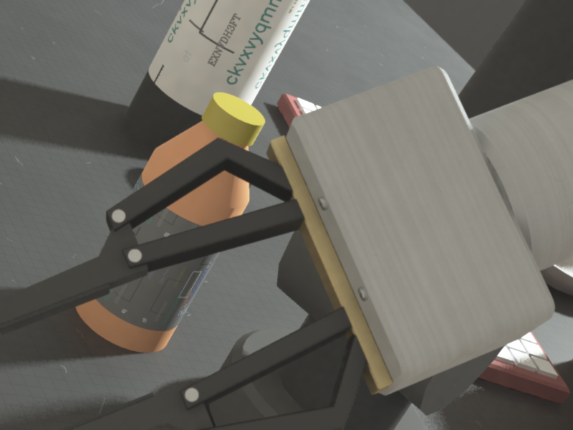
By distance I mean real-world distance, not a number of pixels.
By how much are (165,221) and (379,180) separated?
0.264 metres

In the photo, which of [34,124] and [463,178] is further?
[34,124]

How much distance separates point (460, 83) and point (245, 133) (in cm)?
91.0

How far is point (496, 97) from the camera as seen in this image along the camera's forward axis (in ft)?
2.255

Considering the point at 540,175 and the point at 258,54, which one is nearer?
the point at 540,175

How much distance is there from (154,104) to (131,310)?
0.280 meters

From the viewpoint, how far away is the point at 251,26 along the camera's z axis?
976 mm

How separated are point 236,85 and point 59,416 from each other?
36.9 centimetres

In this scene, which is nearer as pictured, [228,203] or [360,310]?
[360,310]

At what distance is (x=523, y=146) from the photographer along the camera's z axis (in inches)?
19.68

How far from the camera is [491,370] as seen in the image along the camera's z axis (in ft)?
3.147

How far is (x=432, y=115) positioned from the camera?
502mm

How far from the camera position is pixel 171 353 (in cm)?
78.9

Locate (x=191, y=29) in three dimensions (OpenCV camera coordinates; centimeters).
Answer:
(-6.5, -12.7, 98.8)

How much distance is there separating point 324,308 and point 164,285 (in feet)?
0.297

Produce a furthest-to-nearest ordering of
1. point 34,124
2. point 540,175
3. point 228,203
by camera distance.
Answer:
point 34,124
point 228,203
point 540,175

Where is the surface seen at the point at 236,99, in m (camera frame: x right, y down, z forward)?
(-0.026, -0.060, 0.751)

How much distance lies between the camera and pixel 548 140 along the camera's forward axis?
0.501 metres

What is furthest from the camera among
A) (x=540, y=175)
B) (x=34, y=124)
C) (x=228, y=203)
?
(x=34, y=124)

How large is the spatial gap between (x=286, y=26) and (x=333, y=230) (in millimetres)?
511

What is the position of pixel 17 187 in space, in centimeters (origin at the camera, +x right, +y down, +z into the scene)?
(-16.1, -1.6, 86.4)

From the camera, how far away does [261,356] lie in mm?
490

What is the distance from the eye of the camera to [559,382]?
99.0 cm
